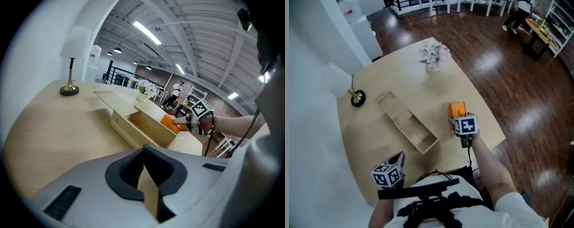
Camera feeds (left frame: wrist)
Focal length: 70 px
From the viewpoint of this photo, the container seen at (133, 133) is 19cm away.
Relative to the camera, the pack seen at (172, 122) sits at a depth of 35cm.
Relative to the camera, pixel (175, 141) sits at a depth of 21cm.
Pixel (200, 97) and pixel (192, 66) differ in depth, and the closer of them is pixel (192, 66).
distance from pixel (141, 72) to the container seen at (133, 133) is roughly 640cm
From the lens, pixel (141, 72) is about 538cm away.
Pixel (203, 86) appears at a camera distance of 341cm.
